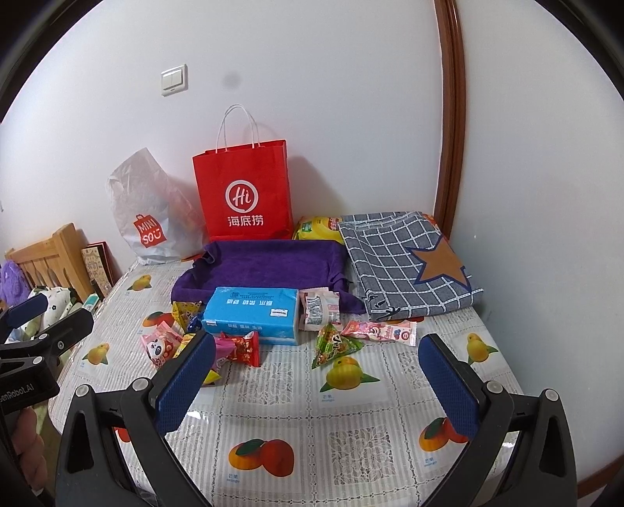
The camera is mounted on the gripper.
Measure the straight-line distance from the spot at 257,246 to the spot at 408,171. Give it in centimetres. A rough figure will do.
48
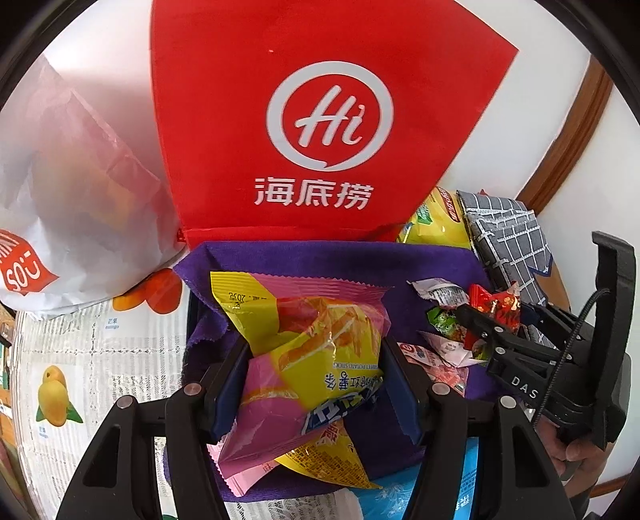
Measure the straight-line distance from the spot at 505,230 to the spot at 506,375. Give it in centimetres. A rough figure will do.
33
